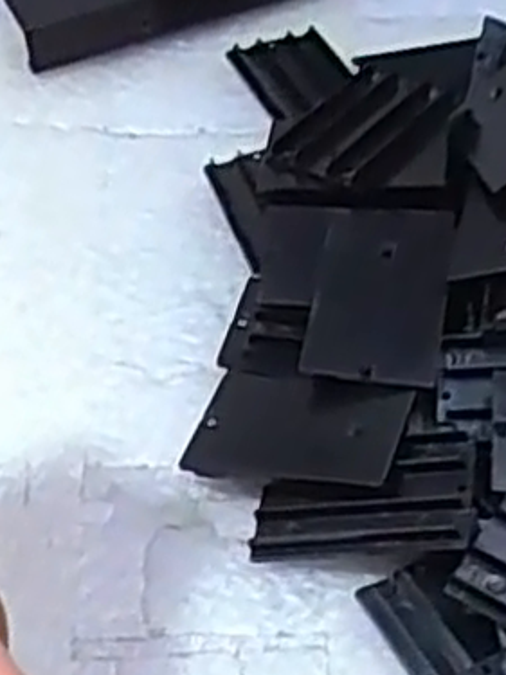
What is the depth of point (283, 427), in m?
0.322
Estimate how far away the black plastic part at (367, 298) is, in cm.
34.4
